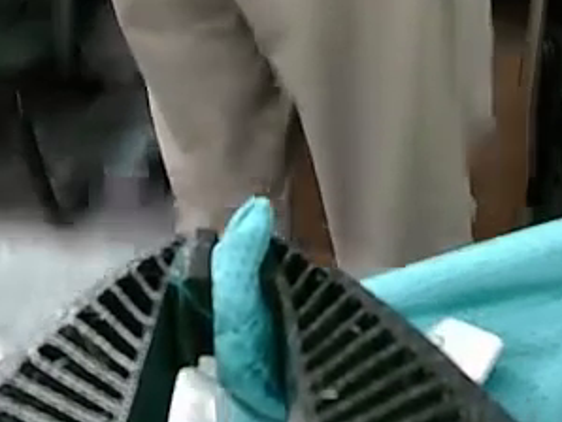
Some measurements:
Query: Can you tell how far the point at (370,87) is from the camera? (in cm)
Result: About 73 centimetres.
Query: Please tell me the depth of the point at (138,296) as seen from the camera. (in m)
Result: Approximately 0.12 metres.
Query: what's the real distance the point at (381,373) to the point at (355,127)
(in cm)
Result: It comes to 66 centimetres.
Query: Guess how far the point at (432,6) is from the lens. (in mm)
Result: It's roughly 679 millimetres from the lens.
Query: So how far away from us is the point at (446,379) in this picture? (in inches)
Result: The point at (446,379) sits about 4 inches away.
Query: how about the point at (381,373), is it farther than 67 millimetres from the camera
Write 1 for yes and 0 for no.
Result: 1
